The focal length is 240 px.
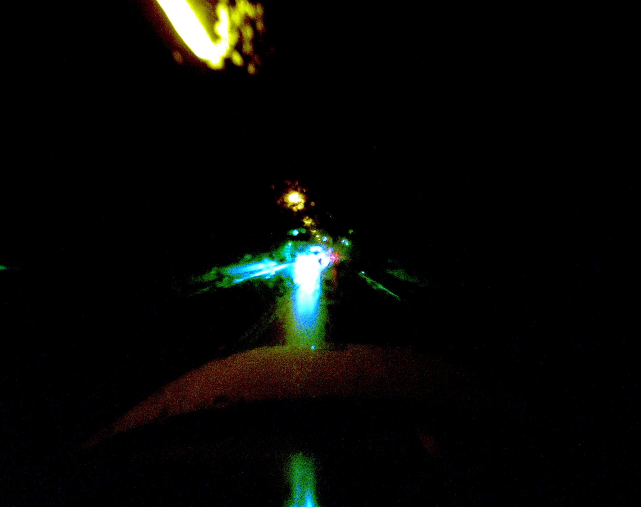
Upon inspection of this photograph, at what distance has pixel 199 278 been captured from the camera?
1221 cm

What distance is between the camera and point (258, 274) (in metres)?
17.6

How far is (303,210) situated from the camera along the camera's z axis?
64.9 ft

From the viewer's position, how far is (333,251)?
2609 cm

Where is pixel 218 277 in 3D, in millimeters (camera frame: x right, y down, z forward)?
(-6423, 1511, 14485)

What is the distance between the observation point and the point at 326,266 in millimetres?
26092

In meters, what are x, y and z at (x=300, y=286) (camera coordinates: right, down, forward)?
(-1.10, 1.53, 10.88)

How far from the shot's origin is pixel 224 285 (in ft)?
38.6

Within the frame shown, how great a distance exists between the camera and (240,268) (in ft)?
60.0

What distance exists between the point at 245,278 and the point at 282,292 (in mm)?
6944

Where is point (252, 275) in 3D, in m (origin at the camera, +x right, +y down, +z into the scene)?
(-4.88, 1.58, 16.22)

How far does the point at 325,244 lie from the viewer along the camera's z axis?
2608cm

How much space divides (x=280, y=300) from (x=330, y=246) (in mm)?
18848

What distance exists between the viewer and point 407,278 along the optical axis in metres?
10.3
